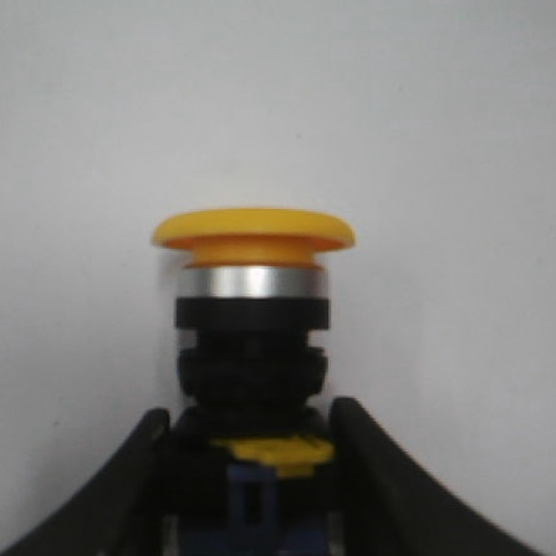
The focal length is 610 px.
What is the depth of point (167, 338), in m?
0.136
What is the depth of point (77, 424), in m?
0.132
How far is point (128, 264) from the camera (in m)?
0.135
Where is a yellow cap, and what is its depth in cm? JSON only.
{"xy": [246, 235], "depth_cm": 10.1}
